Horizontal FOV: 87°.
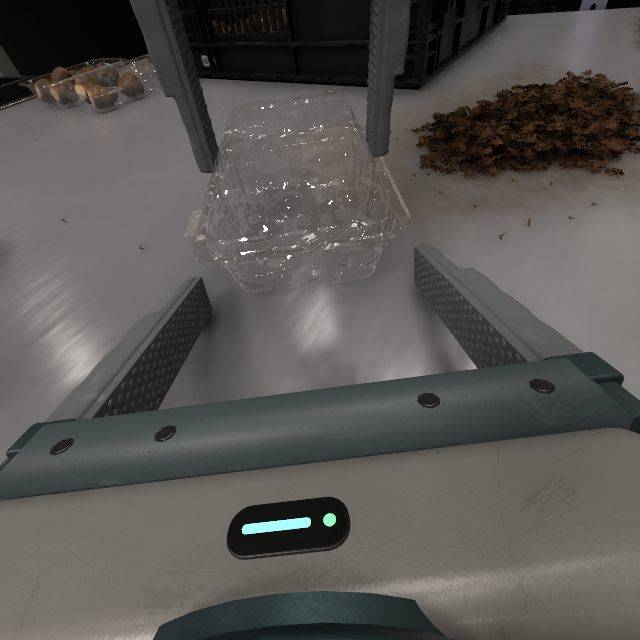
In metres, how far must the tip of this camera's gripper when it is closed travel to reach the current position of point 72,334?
0.162

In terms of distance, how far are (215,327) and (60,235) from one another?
0.724 ft

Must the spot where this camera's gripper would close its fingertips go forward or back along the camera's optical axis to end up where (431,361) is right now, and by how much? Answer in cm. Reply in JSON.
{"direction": "back", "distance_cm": 3.1}

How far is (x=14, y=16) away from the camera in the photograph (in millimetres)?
2464

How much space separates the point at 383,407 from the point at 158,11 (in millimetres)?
209

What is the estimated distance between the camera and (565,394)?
68mm

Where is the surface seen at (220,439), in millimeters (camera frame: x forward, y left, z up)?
(70, 21, -25)

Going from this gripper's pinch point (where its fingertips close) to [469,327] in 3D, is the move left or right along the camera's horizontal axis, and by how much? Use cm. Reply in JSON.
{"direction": "right", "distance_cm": 6.6}

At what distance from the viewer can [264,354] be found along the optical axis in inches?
7.53

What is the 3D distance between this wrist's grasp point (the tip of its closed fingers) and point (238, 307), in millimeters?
52

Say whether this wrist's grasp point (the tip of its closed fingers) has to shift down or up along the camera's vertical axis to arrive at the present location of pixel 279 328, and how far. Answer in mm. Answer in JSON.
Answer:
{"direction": "down", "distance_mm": 30}

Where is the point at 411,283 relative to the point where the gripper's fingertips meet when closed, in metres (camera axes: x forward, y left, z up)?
(0.009, -0.066, -0.001)

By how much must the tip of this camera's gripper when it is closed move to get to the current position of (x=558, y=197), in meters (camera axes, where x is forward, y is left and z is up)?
(0.051, -0.191, 0.070)

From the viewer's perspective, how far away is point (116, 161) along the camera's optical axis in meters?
0.420

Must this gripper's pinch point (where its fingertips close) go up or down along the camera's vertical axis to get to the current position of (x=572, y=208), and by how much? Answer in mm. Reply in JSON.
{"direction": "up", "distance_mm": 58}

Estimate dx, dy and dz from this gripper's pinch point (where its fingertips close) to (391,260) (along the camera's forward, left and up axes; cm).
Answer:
(2.6, -5.6, 1.6)

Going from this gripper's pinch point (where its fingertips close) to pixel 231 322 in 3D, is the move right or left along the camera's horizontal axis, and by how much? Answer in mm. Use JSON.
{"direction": "left", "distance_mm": 50}

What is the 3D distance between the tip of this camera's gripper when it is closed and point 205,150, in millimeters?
104

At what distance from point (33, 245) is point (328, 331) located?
29.8cm

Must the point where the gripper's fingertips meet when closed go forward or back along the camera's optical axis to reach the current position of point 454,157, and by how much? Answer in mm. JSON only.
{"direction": "forward", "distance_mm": 96}
